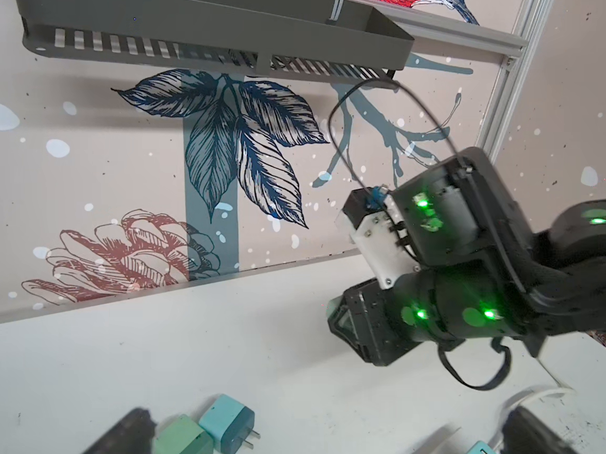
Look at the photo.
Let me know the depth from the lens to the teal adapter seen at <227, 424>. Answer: approximately 36.6 cm
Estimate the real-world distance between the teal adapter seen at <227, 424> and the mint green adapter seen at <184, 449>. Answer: approximately 4.4 cm
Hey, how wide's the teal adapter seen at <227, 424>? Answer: approximately 5.0 cm
